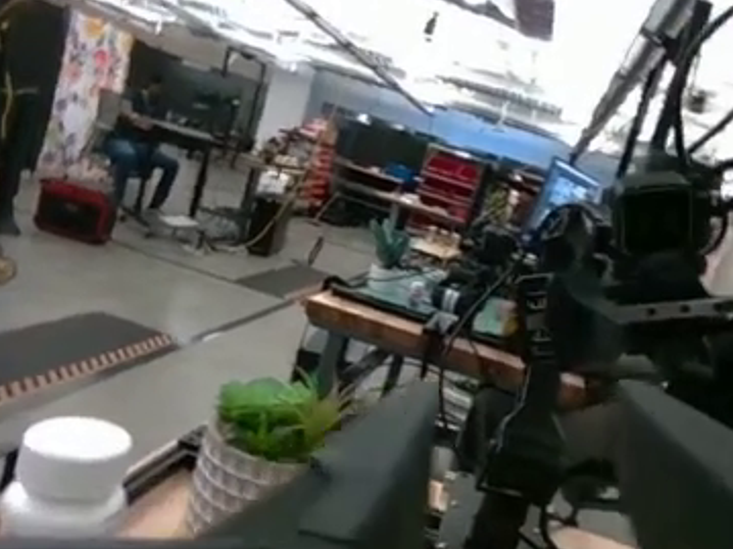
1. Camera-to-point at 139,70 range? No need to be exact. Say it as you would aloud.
five hundred sixty-nine centimetres
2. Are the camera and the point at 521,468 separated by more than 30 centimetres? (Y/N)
Y
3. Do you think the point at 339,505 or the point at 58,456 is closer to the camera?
the point at 339,505
